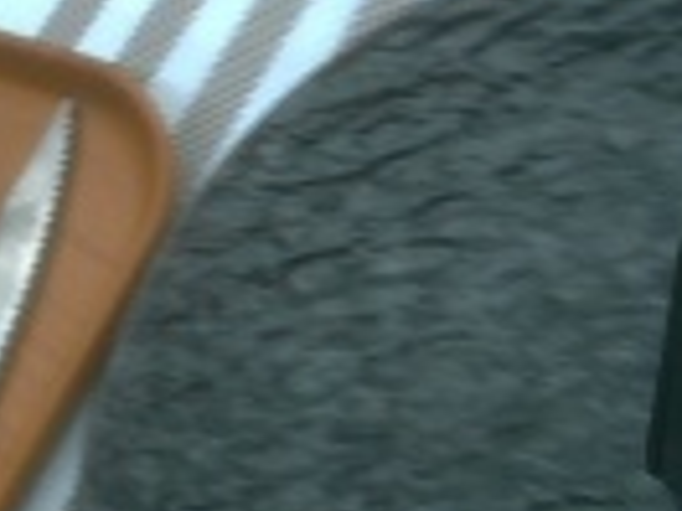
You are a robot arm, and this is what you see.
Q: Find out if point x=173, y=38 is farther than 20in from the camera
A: no
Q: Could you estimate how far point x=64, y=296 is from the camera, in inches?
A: approx. 8.4in
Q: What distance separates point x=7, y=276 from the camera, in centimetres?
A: approx. 21.4cm
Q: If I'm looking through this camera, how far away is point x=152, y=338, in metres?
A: approx. 0.185m
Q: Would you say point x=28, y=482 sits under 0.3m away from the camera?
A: yes
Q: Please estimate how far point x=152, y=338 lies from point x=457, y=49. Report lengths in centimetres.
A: approx. 7.6cm
